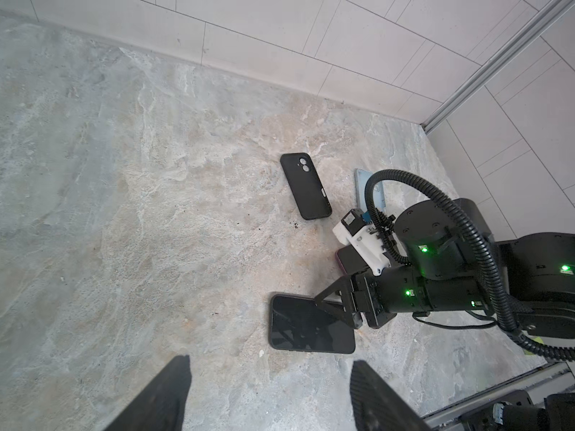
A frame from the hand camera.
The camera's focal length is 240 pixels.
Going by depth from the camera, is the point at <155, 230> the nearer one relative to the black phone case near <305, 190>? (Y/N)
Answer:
Y
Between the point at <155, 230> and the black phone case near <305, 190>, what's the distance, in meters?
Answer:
About 0.293 meters
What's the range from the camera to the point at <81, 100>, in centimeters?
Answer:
About 39.5 centimeters
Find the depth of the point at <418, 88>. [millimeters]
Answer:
About 804 millimeters
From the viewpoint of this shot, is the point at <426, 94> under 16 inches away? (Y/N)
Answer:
N
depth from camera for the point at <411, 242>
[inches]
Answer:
About 10.0 inches
